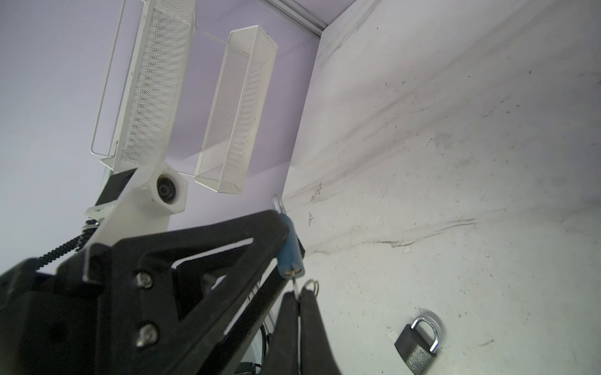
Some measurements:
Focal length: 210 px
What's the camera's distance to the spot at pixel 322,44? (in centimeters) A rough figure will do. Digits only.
58
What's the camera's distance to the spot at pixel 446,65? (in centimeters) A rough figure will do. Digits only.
26
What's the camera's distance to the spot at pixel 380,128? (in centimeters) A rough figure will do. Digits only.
33
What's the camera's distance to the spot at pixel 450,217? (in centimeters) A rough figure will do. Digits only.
22
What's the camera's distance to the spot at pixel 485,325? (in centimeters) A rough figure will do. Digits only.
18
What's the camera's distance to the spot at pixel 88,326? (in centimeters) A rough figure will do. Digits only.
8
